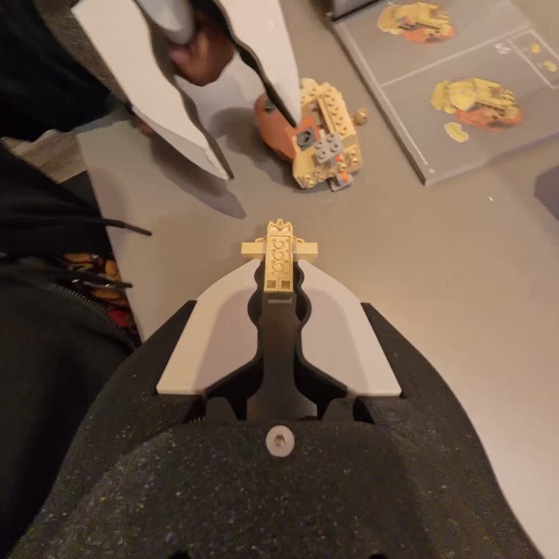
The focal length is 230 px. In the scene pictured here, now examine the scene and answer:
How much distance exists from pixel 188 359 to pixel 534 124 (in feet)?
0.845

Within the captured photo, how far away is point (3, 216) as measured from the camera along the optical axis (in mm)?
144

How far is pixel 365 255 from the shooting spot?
163mm

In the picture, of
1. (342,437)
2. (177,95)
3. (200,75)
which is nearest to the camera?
(342,437)

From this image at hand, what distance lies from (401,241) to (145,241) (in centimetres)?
20.2

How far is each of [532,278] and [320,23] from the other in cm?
28.2

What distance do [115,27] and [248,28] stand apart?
60 millimetres

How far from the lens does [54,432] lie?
0.392ft

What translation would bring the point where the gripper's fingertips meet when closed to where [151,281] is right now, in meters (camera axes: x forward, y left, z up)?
(0.045, 0.103, -0.011)

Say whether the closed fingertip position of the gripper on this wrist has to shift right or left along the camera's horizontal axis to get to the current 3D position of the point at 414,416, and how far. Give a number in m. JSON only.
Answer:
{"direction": "right", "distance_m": 0.034}

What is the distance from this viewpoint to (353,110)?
19.4 centimetres

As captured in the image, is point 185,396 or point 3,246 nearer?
point 185,396

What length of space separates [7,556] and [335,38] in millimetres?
388

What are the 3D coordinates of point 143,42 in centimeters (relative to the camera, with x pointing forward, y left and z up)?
(10.7, 6.2, 10.8)

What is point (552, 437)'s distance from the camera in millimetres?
122

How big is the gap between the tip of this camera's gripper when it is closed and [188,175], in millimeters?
132

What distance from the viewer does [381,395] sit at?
6.3 centimetres

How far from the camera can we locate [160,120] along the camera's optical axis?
0.387ft

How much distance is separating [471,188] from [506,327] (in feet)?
0.307

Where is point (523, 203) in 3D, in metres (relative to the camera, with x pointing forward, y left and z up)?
(0.152, -0.158, 0.049)

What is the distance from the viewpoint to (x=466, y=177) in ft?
0.534

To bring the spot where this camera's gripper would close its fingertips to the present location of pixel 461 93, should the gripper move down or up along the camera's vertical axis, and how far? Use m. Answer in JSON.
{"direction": "up", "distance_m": 0.130}

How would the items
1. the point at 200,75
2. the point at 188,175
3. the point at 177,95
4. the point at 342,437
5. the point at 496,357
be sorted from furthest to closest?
1. the point at 188,175
2. the point at 200,75
3. the point at 496,357
4. the point at 177,95
5. the point at 342,437

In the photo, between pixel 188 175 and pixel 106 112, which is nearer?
pixel 188 175

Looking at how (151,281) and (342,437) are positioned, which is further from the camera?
(151,281)

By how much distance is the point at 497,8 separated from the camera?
18.9 centimetres

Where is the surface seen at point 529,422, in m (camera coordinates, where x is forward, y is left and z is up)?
(0.125, -0.133, -0.076)
